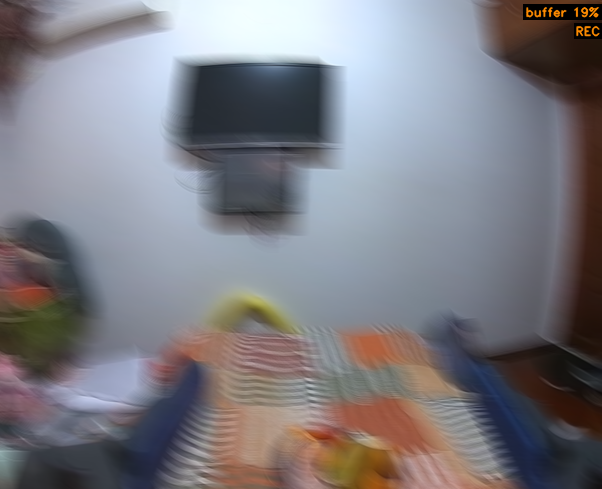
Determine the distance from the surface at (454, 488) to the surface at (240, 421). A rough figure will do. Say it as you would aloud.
forty centimetres
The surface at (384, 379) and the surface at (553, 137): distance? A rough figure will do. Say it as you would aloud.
two hundred fourteen centimetres
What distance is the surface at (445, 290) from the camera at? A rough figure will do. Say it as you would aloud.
one hundred seventy-one centimetres
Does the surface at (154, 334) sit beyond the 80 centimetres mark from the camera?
yep
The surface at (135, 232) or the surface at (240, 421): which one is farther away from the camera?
the surface at (135, 232)
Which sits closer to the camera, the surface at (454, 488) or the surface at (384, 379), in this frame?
the surface at (454, 488)
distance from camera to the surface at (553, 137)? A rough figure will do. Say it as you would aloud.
one hundred sixty-nine centimetres
